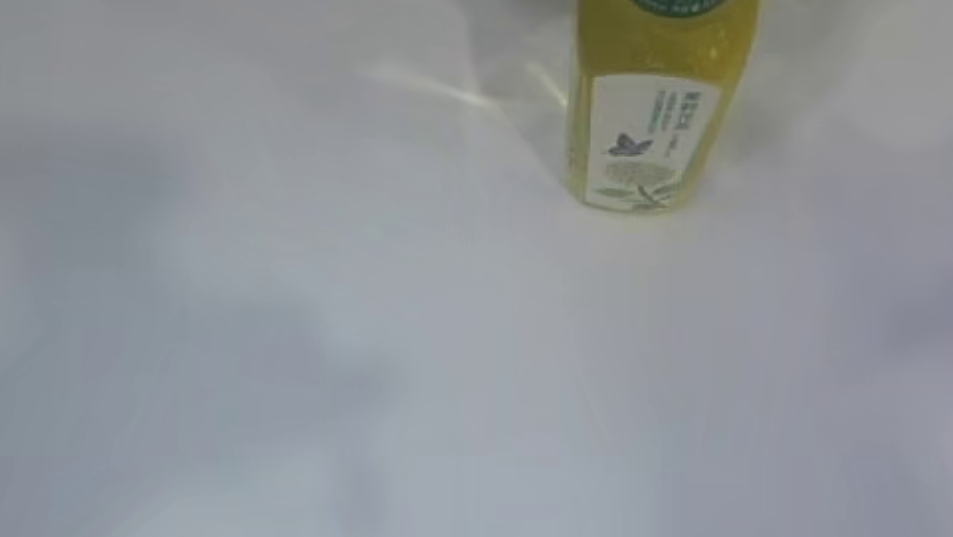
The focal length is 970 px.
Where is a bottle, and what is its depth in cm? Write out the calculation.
Pixel: (658, 78)
Edge pixels: (571, 72), (739, 84)
Size in the image = sqrt((739 - 571)^2 + (84 - 72)^2) = 168 px
True size ≈ 5.8 cm
Depth = focal length * true size / size in the image = 970 * 5.8 / 168 = 33.5 cm
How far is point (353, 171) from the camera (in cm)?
45.0
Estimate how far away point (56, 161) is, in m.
0.45
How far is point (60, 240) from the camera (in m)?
0.44
